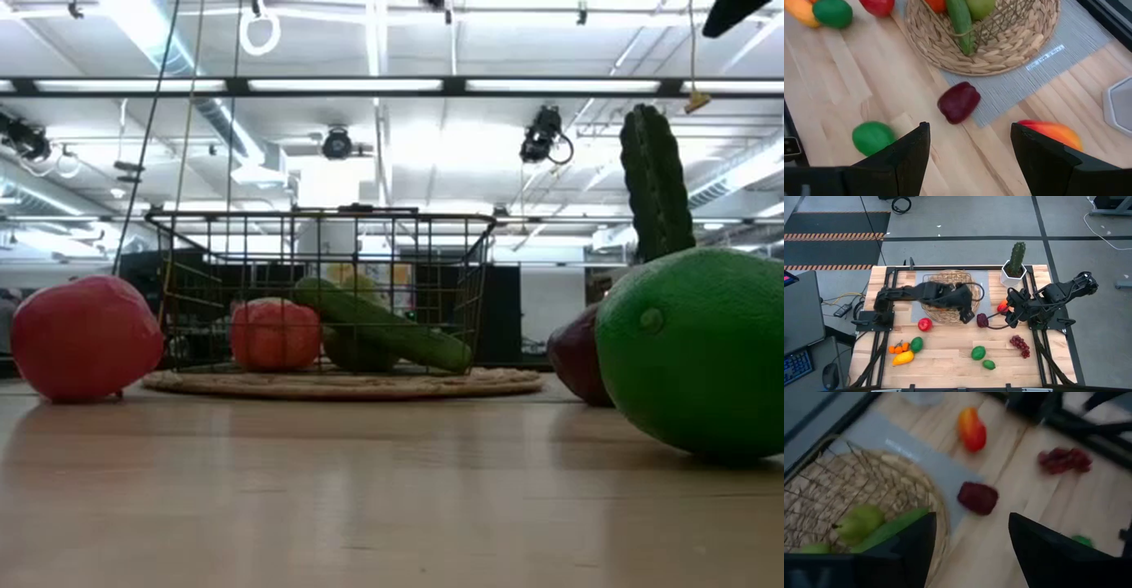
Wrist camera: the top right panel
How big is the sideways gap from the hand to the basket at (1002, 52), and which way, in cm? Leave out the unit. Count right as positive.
9.1
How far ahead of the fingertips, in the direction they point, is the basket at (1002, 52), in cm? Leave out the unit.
30.8
